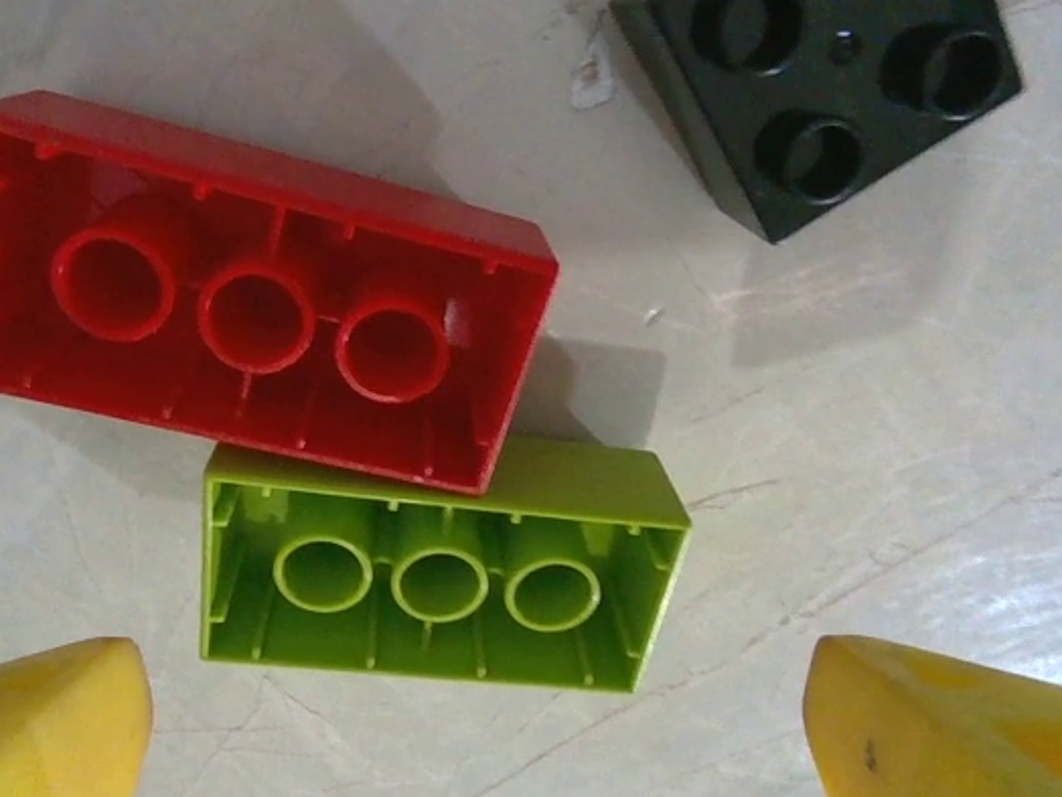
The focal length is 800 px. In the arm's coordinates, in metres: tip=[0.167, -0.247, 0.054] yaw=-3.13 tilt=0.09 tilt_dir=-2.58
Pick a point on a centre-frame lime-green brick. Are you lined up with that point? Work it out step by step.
Centre-frame lime-green brick: pixel (440, 570)
Spot straight below the gripper: (462, 580)
Gap right in the image ≈ -0.003 m
Gap up in the image ≈ -0.003 m
Image right, in the arm's axes = (cos(yaw), sin(yaw)) = (cos(-3.13), sin(-3.13)) = (-1.000, -0.012)
Image up, in the arm's axes = (-sin(yaw), cos(yaw)) = (0.012, -1.000)
Move = gap right × image right + gap up × image up = -0.003 × (-1.000, -0.012) + (-0.003) × (0.012, -1.000) = (0.003, 0.003) m
Target = tip + move = (0.167, -0.247) + (0.003, 0.003) = (0.170, -0.244) m
Length of the move = √(0.003² + 0.003²) = 0.004 m
Lined up (within 0.02 m)? 0.004 < 0.02, so yes
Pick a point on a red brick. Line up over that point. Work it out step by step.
Red brick: pixel (248, 297)
Spot straight below the gripper: (462, 580)
Gap right in the image ≈ -0.025 m
Gap up in the image ≈ 0.040 m
Image right, in the arm's axes = (cos(yaw), sin(yaw)) = (cos(-3.13), sin(-3.13)) = (-1.000, -0.012)
Image up, in the arm's axes = (-sin(yaw), cos(yaw)) = (0.012, -1.000)
Move = gap right × image right + gap up × image up = -0.025 × (-1.000, -0.012) + 0.040 × (0.012, -1.000) = (0.025, -0.040) m
Target = tip + move = (0.167, -0.247) + (0.025, -0.040) = (0.192, -0.287) m
Length of the move = √(0.025² + (-0.040)²) = 0.047 m
Lined up already (within 0.02 m)? 0.047 ≥ 0.02, so no
